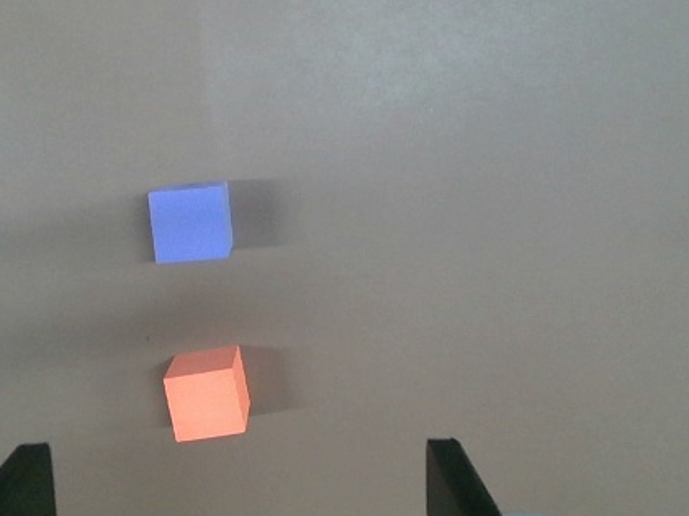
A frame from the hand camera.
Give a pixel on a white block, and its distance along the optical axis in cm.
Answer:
no white block visible
From the camera, how far is the orange block? Report lengths in cm. Digits only.
Answer:
54.6
